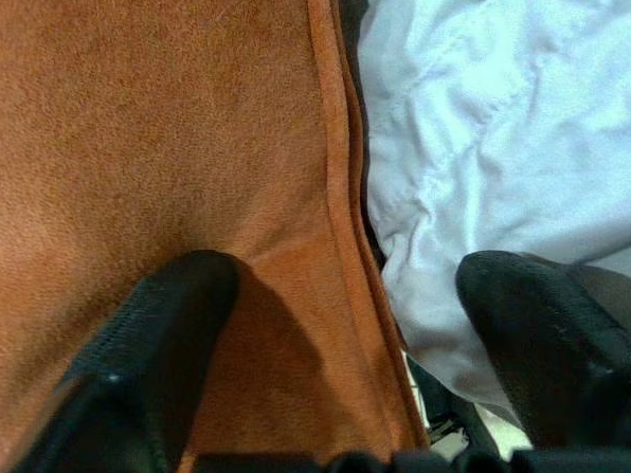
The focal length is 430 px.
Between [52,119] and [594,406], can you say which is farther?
[52,119]

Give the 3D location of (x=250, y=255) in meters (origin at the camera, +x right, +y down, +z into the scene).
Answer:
(-0.017, 0.005, 0.112)

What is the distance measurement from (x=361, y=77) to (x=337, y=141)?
0.024 m

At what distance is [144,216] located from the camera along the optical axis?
0.101 m

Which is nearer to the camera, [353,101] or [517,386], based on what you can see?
[517,386]

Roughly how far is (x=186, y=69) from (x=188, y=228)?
0.038m

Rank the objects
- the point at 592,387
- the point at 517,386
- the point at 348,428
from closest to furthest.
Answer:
1. the point at 592,387
2. the point at 517,386
3. the point at 348,428

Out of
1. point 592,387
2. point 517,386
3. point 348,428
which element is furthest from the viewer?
point 348,428

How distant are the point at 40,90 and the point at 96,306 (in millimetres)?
48

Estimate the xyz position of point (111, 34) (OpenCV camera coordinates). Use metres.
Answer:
(-0.045, -0.045, 0.095)

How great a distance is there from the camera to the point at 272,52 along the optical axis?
0.116 meters

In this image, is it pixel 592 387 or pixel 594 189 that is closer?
pixel 592 387

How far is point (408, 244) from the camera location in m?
0.120

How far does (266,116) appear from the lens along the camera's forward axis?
11.7cm

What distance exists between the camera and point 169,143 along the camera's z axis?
0.102 metres

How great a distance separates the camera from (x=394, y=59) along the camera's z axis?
0.127 m

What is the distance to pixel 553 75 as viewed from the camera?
10.4 cm

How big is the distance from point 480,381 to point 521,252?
0.113 ft

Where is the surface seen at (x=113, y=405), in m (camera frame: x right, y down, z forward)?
(-0.029, 0.024, 0.060)

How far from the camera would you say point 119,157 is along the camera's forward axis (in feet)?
0.320

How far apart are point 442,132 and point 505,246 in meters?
0.038

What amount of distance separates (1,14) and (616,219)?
0.132 metres

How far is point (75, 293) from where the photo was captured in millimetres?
92
